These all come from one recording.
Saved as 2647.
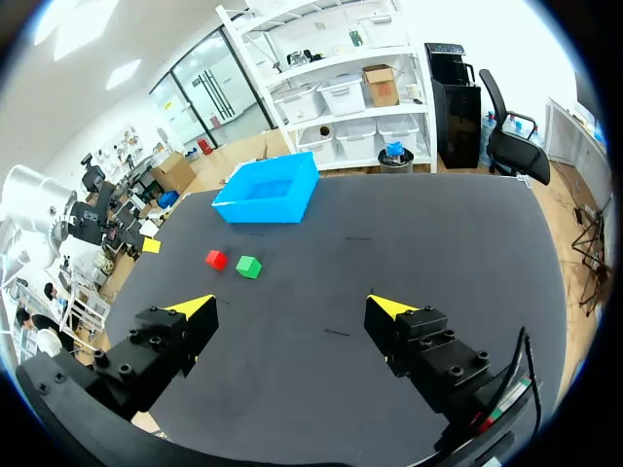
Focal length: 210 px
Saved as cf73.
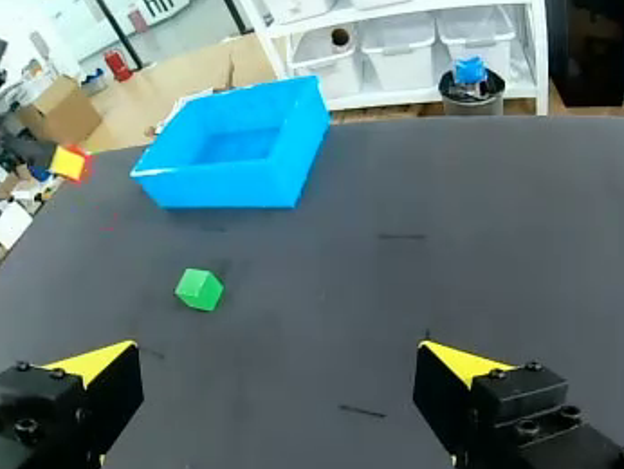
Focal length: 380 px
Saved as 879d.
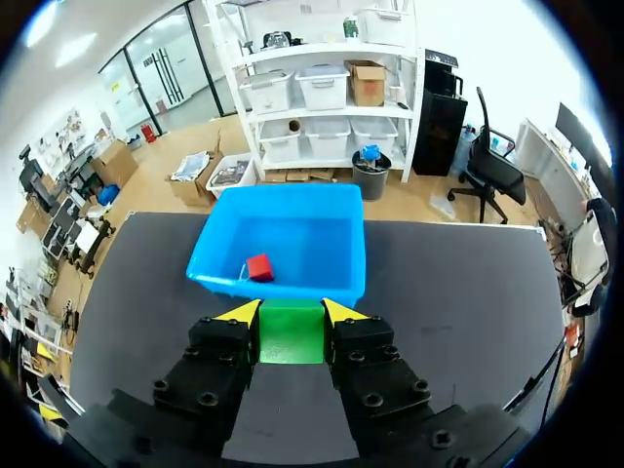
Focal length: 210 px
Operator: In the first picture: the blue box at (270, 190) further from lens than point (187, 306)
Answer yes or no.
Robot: Yes.
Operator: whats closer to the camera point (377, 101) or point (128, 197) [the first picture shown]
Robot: Point (377, 101) is in front.
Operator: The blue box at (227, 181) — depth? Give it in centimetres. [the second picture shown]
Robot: The blue box at (227, 181) sits about 41.0 centimetres away.
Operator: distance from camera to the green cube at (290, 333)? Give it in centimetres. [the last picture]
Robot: The green cube at (290, 333) sits about 9.3 centimetres away.
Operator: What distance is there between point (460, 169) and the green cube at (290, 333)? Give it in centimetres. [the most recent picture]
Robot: Close to 188.4 centimetres.
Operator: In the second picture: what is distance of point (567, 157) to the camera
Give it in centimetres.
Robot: 32.4 centimetres, roughly.
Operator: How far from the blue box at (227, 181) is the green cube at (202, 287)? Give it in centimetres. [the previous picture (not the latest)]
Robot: It comes to 12.5 centimetres.
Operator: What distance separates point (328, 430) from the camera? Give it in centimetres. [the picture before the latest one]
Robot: Estimated at 25.4 centimetres.
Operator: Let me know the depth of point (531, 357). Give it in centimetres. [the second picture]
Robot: 23.1 centimetres, roughly.
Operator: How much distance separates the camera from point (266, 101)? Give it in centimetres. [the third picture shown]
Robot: 105.9 centimetres, roughly.
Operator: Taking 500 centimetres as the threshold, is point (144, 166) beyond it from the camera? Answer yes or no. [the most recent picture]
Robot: No.
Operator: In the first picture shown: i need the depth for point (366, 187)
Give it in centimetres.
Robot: It's roughly 41.8 centimetres from the lens.
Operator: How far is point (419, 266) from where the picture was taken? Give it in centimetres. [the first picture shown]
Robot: Looks like 26.0 centimetres.
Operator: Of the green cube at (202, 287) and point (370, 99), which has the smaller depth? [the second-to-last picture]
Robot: It's the green cube at (202, 287).
